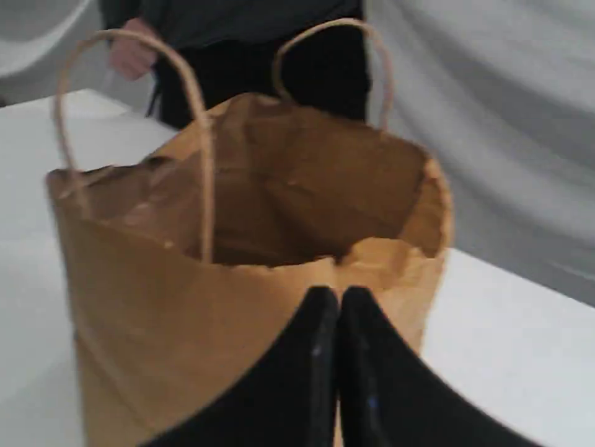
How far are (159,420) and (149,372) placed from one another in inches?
1.34

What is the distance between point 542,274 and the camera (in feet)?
4.24

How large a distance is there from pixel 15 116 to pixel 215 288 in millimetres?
949

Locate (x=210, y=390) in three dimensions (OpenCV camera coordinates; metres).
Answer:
(-0.045, 0.087, 0.306)

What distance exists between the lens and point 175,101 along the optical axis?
1.10 metres

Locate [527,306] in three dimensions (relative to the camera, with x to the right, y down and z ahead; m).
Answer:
(0.274, 0.099, 0.665)

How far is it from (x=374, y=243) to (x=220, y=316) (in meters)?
0.12

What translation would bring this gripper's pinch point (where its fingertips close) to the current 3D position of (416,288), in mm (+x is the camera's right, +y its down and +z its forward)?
(60, 15, 204)

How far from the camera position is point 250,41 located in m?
0.94

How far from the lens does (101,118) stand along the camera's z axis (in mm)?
1073

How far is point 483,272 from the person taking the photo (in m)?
0.72

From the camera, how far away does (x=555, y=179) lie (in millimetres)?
1171

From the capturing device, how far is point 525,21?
1076 millimetres

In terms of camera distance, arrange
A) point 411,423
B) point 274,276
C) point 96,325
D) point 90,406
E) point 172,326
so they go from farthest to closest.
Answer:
1. point 90,406
2. point 96,325
3. point 172,326
4. point 274,276
5. point 411,423

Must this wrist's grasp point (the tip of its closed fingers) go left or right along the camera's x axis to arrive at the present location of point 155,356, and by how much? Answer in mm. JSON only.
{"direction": "left", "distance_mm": 84}

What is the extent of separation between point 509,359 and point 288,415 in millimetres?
581

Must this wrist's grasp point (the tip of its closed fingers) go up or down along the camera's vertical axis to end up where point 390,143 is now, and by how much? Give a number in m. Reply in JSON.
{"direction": "up", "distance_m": 0.079}

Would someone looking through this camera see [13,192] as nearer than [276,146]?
No

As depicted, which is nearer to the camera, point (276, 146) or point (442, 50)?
point (276, 146)

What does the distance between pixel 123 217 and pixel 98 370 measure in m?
0.10

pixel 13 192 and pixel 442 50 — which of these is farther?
pixel 442 50

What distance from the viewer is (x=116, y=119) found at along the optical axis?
3.531 feet

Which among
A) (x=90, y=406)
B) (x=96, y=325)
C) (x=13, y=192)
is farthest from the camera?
(x=13, y=192)

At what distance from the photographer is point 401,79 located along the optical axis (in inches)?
53.44

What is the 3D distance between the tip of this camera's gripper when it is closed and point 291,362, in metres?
0.04

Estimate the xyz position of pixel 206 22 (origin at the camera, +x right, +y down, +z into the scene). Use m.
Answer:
(-0.147, -0.326, 0.919)

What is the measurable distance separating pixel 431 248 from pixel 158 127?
80.6 cm
